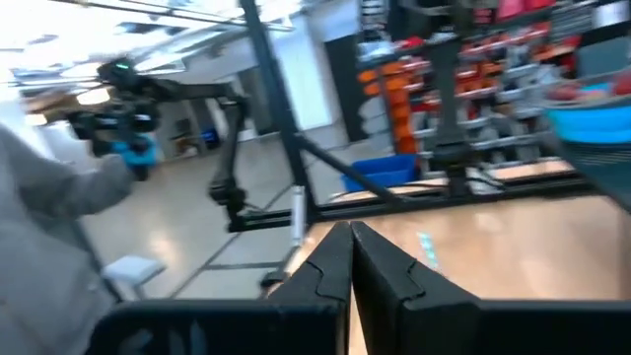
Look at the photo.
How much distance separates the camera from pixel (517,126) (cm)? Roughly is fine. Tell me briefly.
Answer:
Pixel (517,126) is at a depth of 203 centimetres.
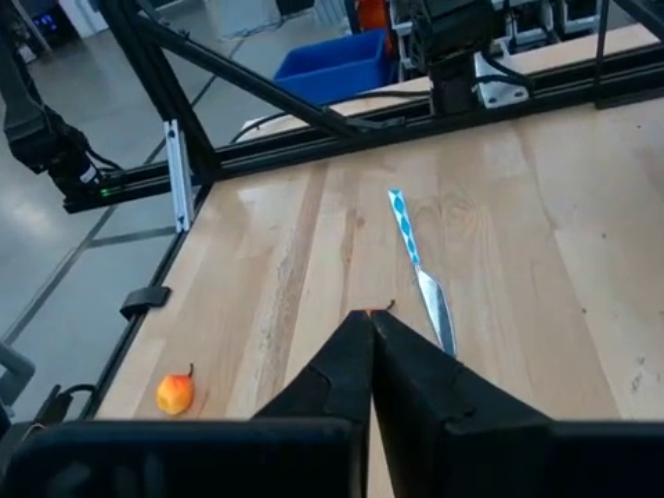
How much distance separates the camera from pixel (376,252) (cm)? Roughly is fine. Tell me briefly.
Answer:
Pixel (376,252) is at a depth of 45 centimetres.
